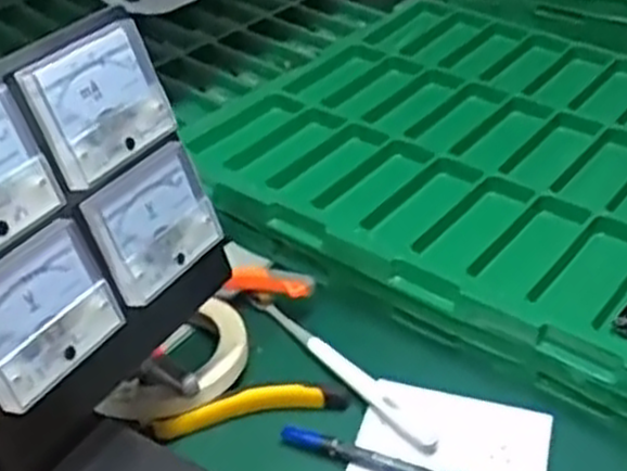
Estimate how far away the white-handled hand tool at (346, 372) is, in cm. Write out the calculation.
Edge pixels: (251, 296), (437, 445)
Physical size parallel to the image plane ≈ 14.5 cm
Size in pixels = √((437 − 251)² + (445 − 296)²) = 238 px
Focal length ≈ 840 px
Depth = focal length × physical size ÷ size in pixels = 840 × 14.5 ÷ 238 = 51.2 cm
